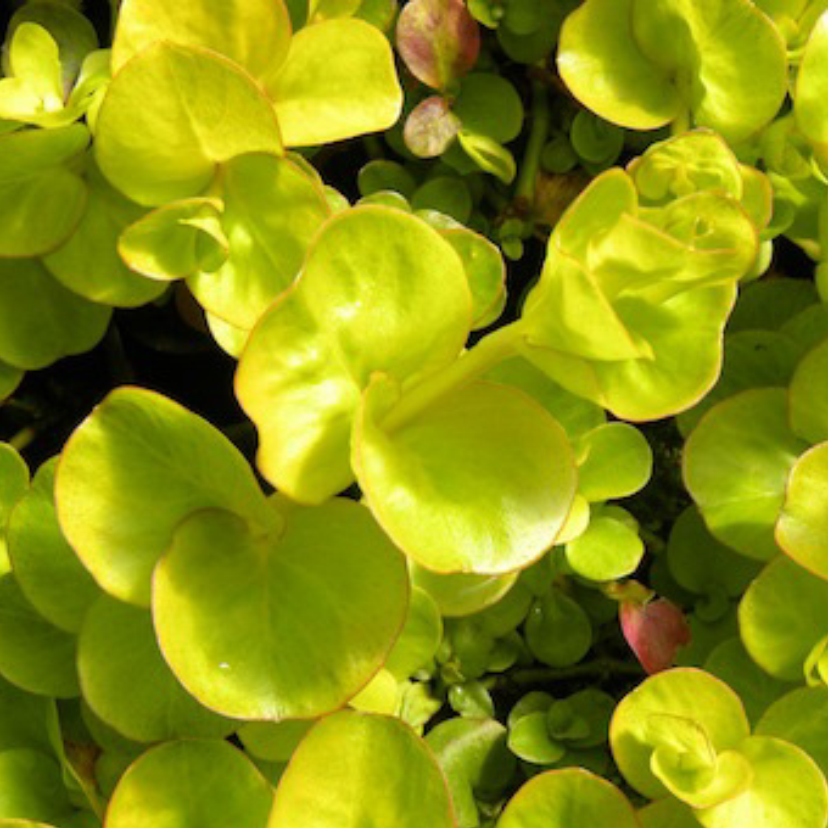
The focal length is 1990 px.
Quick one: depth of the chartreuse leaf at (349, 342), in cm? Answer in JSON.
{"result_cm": 16.9}
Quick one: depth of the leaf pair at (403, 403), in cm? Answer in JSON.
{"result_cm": 17.2}
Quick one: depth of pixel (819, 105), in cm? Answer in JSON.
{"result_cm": 19.2}
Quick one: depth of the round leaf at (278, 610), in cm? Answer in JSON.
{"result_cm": 17.6}
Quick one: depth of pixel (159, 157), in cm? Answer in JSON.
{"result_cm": 18.4}
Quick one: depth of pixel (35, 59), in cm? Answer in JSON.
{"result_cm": 19.9}
